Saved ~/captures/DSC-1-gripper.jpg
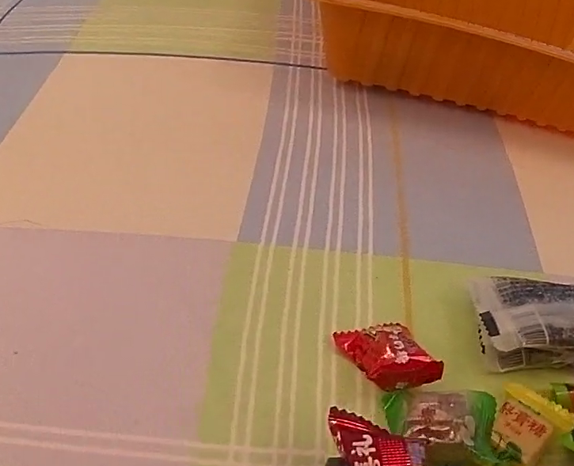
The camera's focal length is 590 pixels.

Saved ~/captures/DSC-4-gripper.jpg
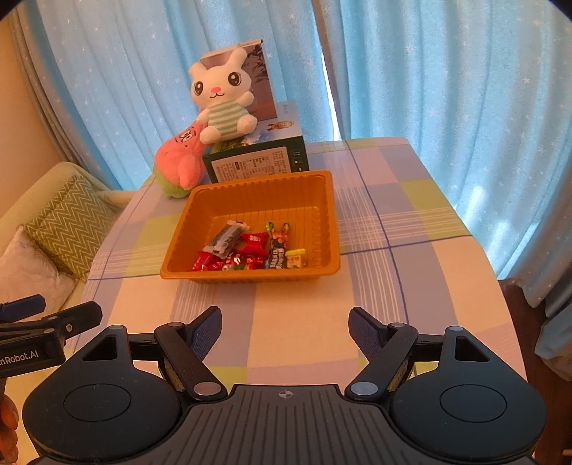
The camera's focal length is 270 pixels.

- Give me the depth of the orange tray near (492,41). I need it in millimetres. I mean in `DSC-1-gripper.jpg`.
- 316mm from the camera.
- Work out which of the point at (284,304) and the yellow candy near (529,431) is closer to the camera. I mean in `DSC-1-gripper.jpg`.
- The yellow candy near (529,431) is closer to the camera.
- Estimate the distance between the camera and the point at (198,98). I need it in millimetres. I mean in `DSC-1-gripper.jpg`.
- Close to 348mm.
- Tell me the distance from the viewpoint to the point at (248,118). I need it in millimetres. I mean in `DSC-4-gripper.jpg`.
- That's 453mm.
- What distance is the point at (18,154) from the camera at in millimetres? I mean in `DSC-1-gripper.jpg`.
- Roughly 298mm.
